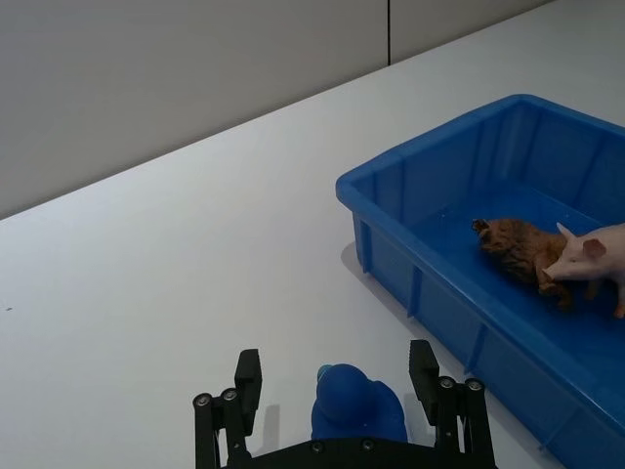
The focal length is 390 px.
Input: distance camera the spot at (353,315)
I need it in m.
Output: Approx. 0.244 meters
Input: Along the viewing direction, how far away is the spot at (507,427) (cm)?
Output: Approx. 18.2 centimeters
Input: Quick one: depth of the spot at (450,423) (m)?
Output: Approx. 0.143 meters
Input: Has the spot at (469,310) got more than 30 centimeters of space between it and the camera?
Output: No
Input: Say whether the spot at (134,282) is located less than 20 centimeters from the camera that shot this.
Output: No
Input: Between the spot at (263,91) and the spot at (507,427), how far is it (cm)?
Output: Approx. 40.8 centimeters
